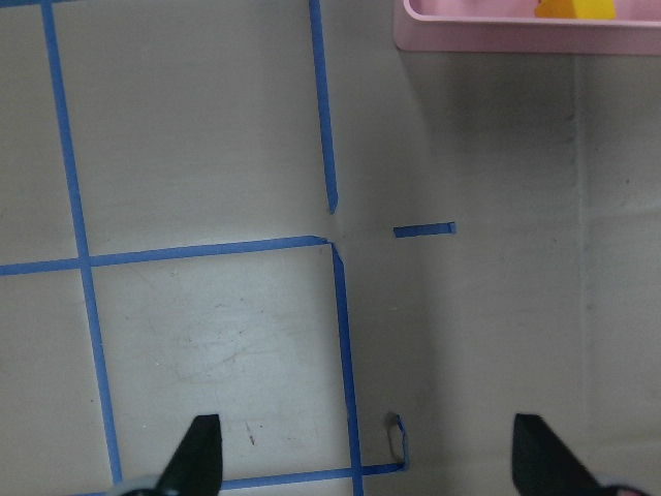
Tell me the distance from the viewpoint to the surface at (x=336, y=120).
446 mm
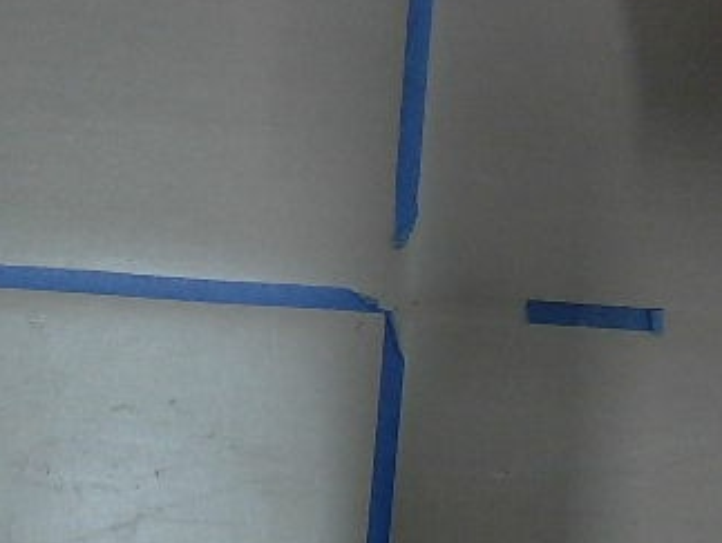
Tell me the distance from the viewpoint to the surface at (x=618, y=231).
454 mm
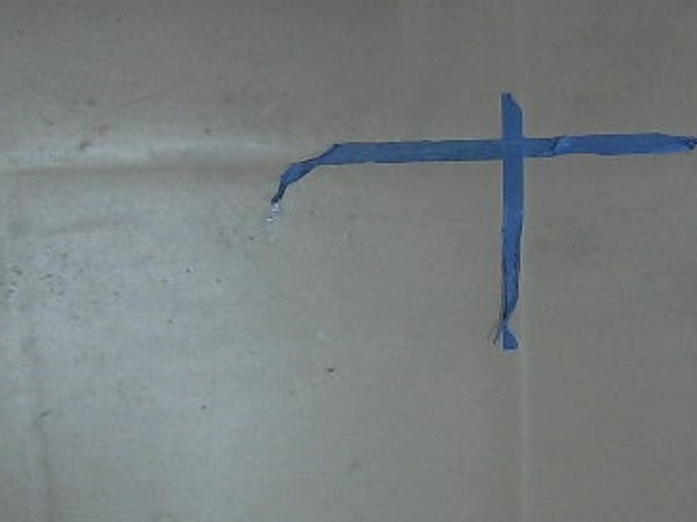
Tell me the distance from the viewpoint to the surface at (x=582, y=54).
418 mm
